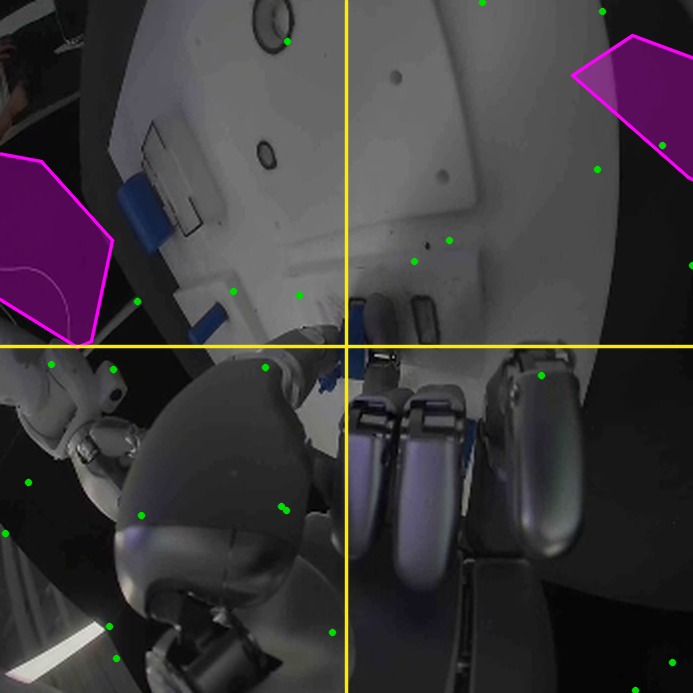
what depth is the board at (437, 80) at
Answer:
About 6.7 cm.
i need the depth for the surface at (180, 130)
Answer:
About 13.9 cm.
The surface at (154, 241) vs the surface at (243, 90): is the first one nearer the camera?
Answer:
No.
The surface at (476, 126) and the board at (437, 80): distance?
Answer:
About 1.9 cm.
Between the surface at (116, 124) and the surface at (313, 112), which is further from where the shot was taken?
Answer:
The surface at (116, 124).
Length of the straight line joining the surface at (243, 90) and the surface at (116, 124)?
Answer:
About 21.7 cm.
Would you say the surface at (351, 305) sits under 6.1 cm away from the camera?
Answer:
No.
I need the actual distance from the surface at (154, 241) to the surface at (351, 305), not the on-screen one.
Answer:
About 20.3 cm.
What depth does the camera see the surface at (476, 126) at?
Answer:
About 7.6 cm.
